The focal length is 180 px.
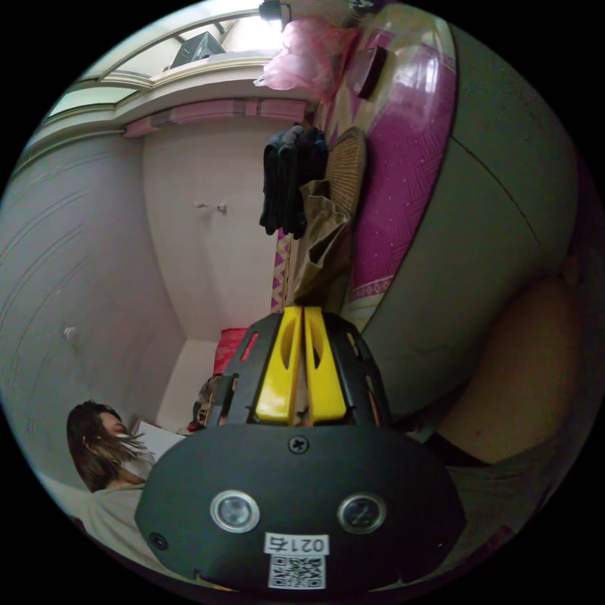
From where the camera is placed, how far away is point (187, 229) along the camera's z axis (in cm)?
192.8

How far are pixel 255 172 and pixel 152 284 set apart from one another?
7.428 ft

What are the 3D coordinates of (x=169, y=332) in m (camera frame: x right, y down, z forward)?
(-2.562, 0.474, 2.836)

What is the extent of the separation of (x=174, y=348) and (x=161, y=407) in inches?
47.44

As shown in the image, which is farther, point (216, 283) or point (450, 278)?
point (216, 283)

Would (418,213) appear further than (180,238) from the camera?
No

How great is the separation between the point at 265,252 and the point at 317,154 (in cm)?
197.0

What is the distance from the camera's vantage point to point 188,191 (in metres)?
1.59

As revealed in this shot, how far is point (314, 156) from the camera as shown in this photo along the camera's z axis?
0.36 m

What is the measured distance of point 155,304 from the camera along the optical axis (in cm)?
236.9

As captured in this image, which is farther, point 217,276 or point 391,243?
point 217,276

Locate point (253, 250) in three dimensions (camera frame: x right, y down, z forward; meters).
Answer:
(-0.651, -0.736, 2.208)

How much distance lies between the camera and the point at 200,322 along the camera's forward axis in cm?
319.7

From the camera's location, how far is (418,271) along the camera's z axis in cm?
19.8

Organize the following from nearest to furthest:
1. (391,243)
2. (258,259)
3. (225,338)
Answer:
(391,243), (258,259), (225,338)

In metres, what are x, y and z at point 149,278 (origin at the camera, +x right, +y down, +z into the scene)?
(-2.373, -0.439, 2.137)

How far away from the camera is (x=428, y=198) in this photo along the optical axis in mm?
163

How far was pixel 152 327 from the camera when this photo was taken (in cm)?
236.1

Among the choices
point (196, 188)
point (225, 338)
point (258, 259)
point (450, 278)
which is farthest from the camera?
point (225, 338)

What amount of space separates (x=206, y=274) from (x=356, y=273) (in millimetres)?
2670

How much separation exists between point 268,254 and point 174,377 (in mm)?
3038

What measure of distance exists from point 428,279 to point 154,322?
11.434 feet

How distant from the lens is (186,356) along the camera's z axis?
3255 millimetres
